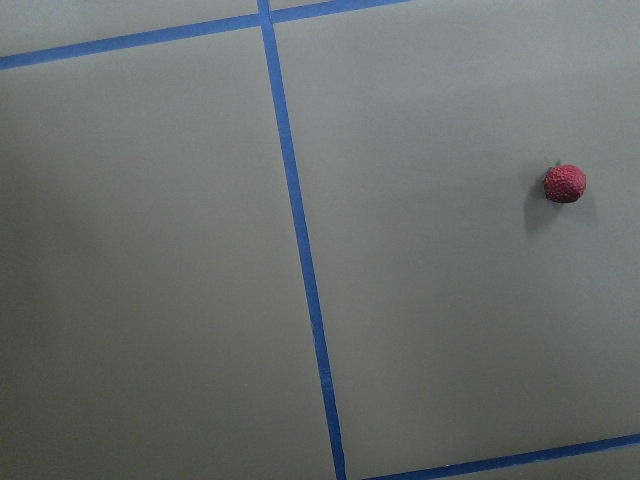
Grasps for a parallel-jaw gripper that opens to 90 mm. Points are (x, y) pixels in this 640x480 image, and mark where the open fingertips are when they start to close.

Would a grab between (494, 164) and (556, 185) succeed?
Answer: No

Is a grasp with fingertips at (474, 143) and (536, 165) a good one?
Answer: No

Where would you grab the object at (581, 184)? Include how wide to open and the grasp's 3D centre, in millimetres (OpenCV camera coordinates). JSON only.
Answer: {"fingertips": [[554, 153], [558, 216]], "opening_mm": 50, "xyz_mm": [188, -46, 371]}

